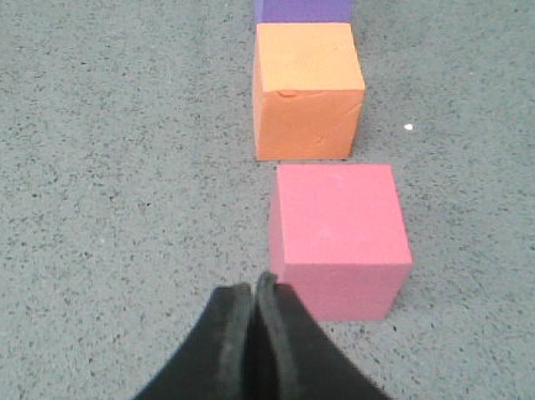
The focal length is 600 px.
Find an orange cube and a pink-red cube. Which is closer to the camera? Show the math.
Orange cube: at (309, 88), depth: about 34.1 cm
Pink-red cube: at (340, 246), depth: about 27.8 cm
Compare the depths: 27.8 < 34.1
Closer: pink-red cube
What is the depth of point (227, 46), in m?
0.46
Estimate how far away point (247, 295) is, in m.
0.11
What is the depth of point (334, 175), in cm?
30.3
